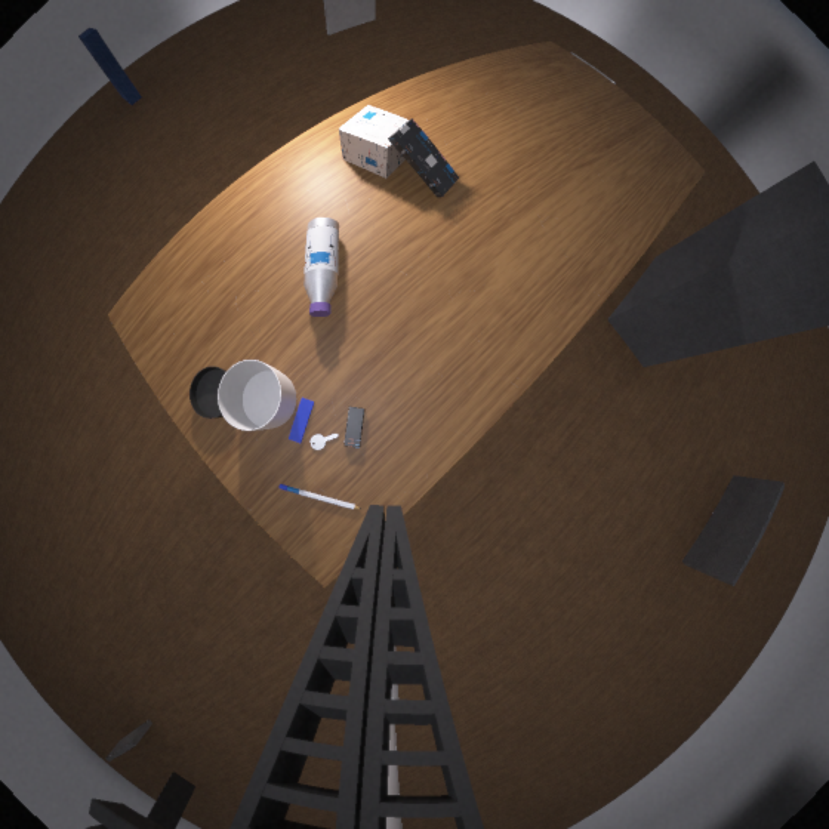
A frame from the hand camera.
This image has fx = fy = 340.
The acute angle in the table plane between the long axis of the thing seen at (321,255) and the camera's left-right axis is 87°.
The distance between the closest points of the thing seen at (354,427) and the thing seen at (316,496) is 7.9cm.
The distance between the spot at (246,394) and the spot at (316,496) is 18.3cm.
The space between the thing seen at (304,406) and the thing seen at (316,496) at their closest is 6.6cm.
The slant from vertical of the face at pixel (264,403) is 90°.
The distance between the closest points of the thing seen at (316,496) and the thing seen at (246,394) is 8.2cm.
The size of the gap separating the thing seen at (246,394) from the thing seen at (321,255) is 9.1cm.
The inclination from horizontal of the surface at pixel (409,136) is 40°.
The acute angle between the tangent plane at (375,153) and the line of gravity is 0°.
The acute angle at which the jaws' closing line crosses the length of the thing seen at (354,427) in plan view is 83°.
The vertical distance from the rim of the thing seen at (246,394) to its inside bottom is 7.6cm.
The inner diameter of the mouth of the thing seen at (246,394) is 8.7cm.
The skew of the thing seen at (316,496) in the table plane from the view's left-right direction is 14°.
